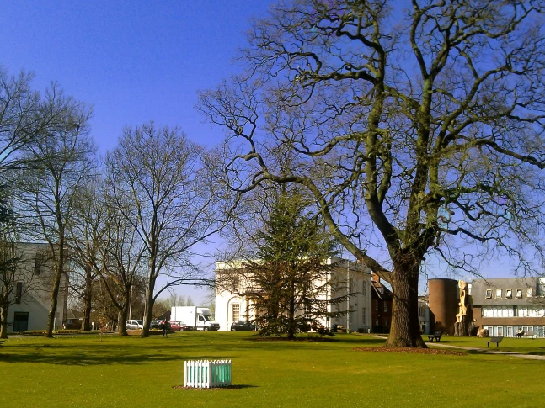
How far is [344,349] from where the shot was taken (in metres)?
30.6

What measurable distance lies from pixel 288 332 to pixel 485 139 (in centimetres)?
2392

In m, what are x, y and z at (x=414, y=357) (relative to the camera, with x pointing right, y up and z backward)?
(5.80, -6.29, -24.11)

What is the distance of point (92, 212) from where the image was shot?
43.5 meters

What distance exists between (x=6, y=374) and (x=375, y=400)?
11.0 m

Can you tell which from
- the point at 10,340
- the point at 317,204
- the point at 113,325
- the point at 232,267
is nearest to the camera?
the point at 317,204

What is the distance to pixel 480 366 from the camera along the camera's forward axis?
21378 mm

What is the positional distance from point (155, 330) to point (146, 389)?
150 feet

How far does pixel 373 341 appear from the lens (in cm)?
4241

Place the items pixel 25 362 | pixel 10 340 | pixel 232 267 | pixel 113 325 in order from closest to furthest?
pixel 25 362 < pixel 10 340 < pixel 232 267 < pixel 113 325

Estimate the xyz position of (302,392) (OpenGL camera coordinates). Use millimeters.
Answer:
(718, -4468, -13966)

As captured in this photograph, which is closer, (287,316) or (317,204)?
(317,204)

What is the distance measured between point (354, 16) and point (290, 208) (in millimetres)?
8790

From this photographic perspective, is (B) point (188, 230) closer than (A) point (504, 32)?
No

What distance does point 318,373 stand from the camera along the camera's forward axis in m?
18.5

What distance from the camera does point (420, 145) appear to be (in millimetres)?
23744

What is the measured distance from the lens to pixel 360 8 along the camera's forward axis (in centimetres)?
2556

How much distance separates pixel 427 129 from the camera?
2514 centimetres

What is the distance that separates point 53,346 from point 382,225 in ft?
59.9

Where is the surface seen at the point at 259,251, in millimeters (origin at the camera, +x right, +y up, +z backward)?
(-971, -3396, -42400)

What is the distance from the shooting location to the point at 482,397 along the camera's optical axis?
13.4 m

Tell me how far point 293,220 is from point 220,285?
14419 millimetres

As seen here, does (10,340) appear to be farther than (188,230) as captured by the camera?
No
